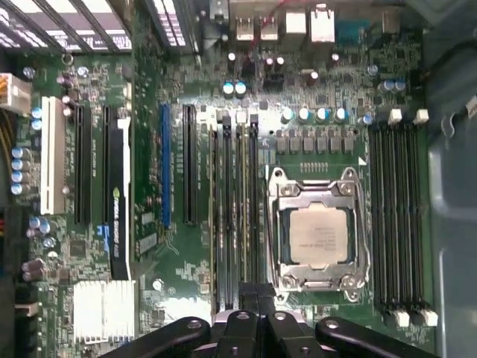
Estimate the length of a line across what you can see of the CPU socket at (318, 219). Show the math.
Actual span ~ 8.3 cm
Opposite edges: (318, 180), (318, 291)
Span in the image = 291 - 180 = 111 px
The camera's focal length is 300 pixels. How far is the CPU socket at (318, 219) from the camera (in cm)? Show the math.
Depth = focal length * actual span / span in the image = 300 * 8.3 / 111 = 22.4 cm
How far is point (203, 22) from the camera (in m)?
0.22
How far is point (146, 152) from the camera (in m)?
0.18
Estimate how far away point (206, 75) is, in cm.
23.1
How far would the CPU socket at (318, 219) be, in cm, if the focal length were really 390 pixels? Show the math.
Depth = focal length * actual span / span in the image = 390 * 8.3 / 111 = 29.2 cm
